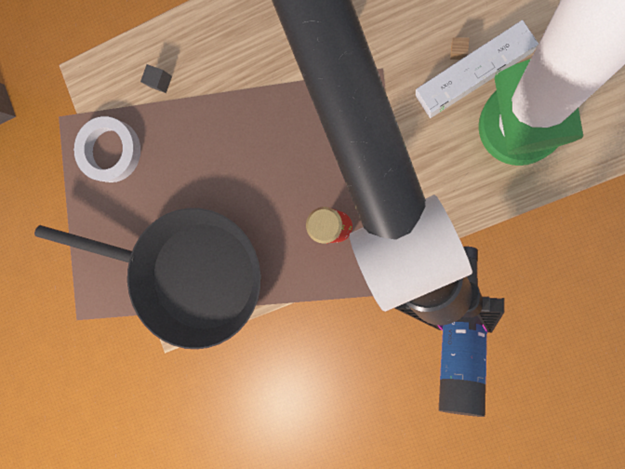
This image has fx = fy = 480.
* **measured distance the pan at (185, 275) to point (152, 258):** 6.8 cm
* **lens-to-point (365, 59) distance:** 37.5 cm
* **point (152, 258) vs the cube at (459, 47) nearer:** the cube at (459, 47)
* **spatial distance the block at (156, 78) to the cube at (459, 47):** 51.7 cm
